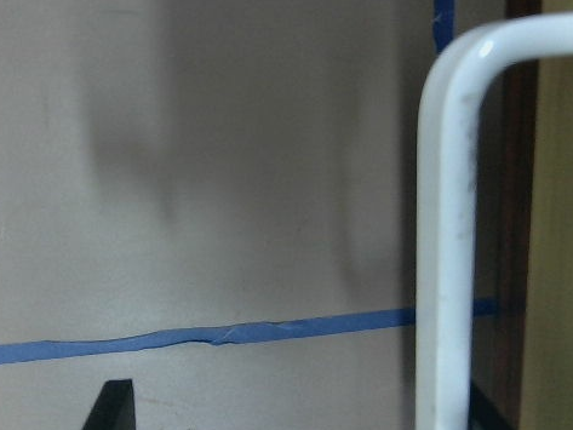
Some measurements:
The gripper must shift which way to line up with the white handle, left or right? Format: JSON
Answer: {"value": "right"}
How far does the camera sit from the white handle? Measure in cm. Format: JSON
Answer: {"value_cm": 14.2}
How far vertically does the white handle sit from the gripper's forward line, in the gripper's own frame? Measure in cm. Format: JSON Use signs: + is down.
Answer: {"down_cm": -9.3}
